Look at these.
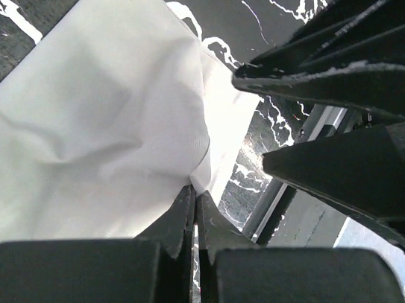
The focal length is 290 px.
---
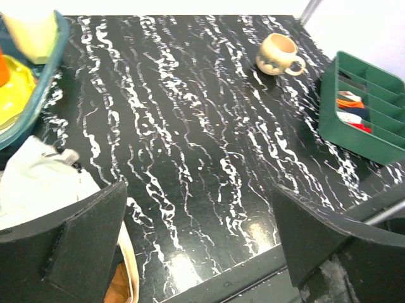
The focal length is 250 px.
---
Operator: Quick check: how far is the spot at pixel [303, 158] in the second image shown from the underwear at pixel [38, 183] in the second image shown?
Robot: Roughly 544 mm.
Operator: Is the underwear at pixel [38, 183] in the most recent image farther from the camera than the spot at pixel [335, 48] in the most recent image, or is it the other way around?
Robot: Probably the spot at pixel [335, 48] in the most recent image.
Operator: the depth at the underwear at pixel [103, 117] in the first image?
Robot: The depth is 180 mm.
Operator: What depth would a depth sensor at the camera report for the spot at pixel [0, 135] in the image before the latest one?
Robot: Depth: 151 mm.
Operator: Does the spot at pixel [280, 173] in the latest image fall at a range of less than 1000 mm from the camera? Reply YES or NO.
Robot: YES
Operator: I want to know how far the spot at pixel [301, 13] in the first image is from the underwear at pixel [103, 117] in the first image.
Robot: Looks like 216 mm.
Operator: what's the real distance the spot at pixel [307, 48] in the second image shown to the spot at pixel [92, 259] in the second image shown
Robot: It comes to 951 mm.
